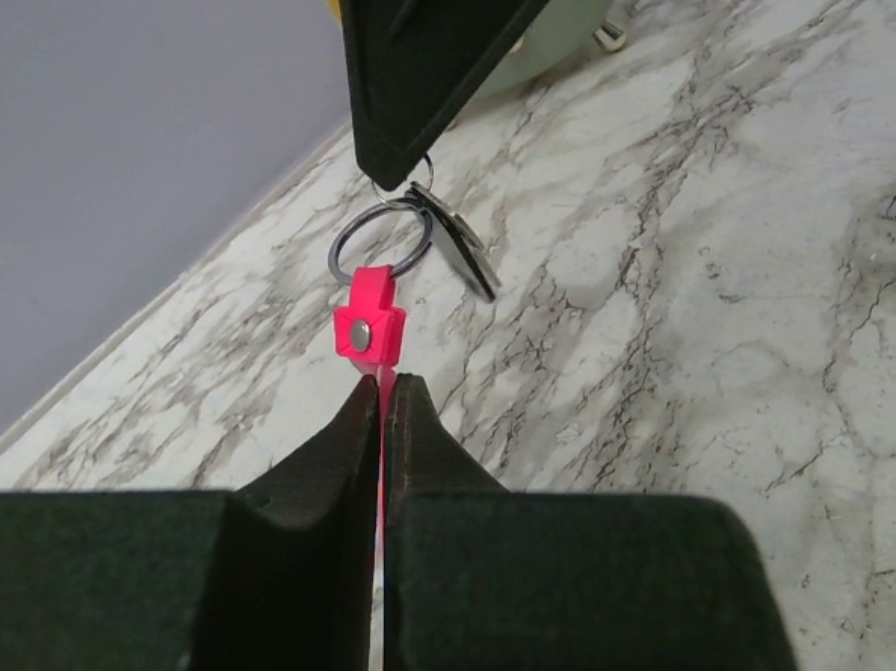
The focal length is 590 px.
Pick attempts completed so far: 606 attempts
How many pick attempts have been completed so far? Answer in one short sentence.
So far, 606 attempts have been completed.

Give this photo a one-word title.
Keyring

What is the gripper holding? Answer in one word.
Keychain

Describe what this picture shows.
A dark gripper pinches a bright pink strap attached to a metal ring with small tags or keys, above a white marble-patterned surface with grey veins.

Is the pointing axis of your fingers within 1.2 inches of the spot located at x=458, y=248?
yes

